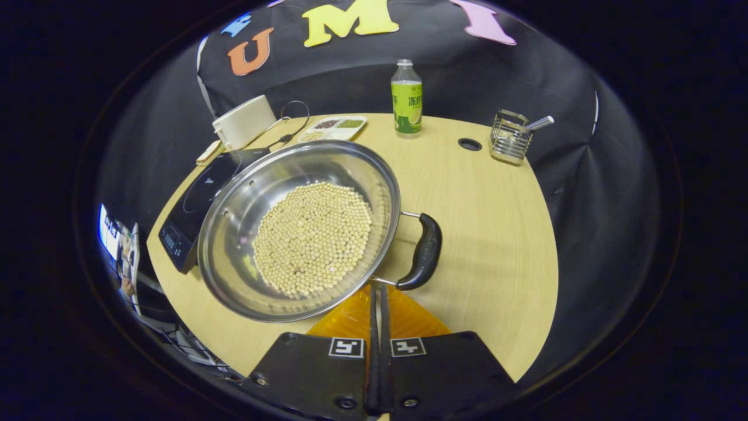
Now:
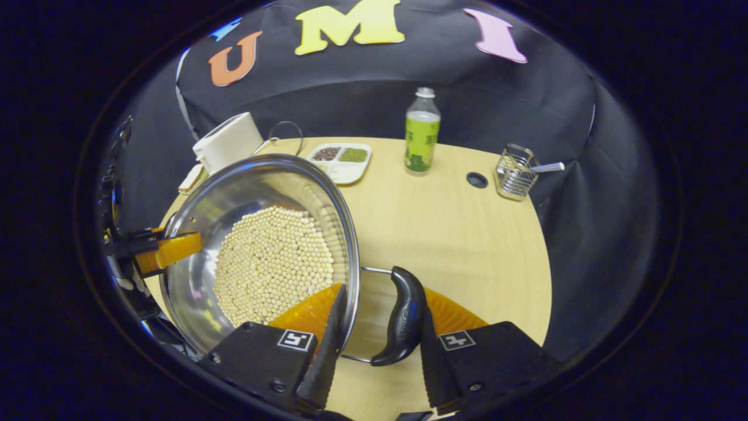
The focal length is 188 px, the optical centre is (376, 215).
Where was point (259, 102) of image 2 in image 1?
[273, 88]
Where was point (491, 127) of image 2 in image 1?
[491, 105]
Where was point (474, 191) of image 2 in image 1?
[467, 153]
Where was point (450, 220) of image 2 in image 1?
[433, 172]
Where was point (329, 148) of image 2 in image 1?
[331, 121]
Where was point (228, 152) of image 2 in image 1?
[243, 129]
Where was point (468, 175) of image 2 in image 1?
[461, 140]
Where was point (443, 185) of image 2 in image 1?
[434, 146]
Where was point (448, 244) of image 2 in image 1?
[427, 193]
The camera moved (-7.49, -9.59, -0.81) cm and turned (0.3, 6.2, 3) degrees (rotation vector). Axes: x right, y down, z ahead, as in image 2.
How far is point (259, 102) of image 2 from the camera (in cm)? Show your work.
Same point in image 1: (273, 88)
Lens distortion: too large to triangulate
Depth ≈ 50.2 cm
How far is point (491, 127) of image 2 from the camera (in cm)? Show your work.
Same point in image 1: (491, 105)
Lens distortion: too large to triangulate
Depth ≈ 48.3 cm
